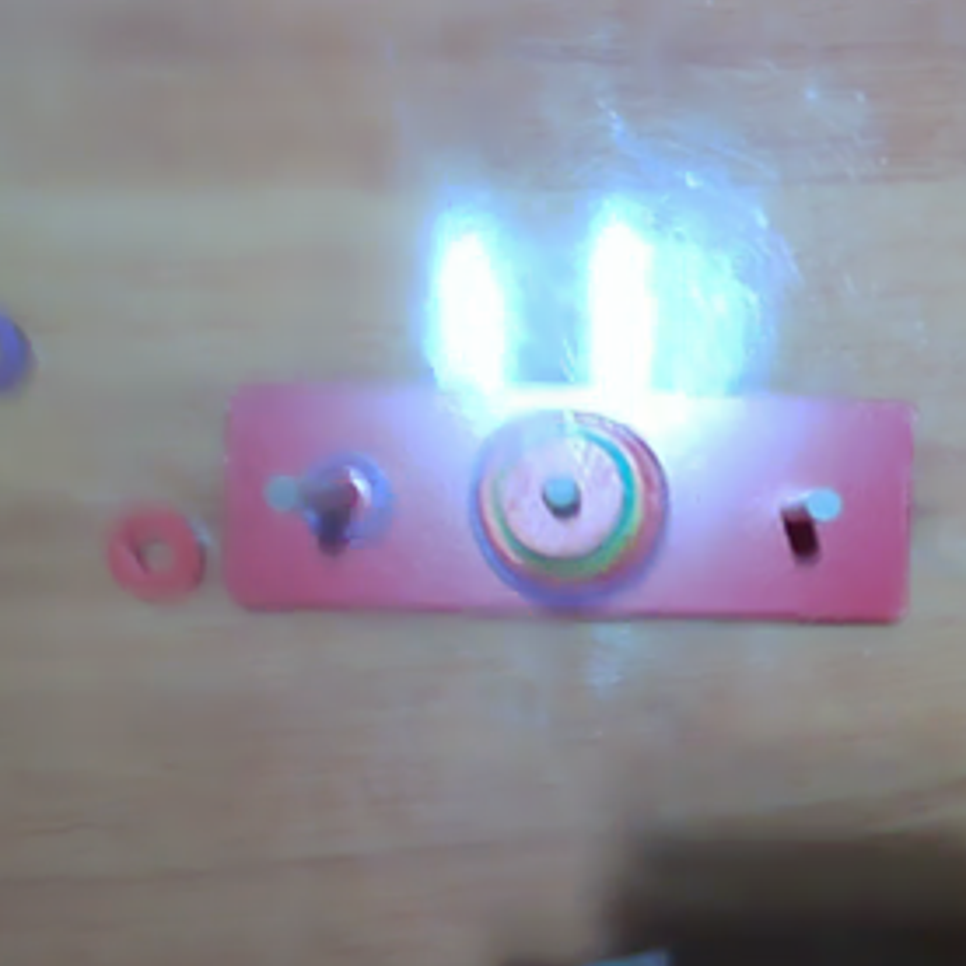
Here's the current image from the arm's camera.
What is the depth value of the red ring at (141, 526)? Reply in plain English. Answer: The depth at the red ring at (141, 526) is 422 mm.
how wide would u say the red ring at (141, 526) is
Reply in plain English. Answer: For the red ring at (141, 526), the width is 25 mm.
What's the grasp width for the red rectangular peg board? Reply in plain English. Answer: The true width of the red rectangular peg board is 60 mm.
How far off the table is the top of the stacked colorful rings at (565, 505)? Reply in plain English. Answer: The top of the stacked colorful rings at (565, 505) is 57 mm above the table.
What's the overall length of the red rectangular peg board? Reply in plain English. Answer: From one end to the other, the red rectangular peg board is roughly 178 mm.
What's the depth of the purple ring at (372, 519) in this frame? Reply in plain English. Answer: In this image, the depth of the purple ring at (372, 519) is roughly 415 mm.
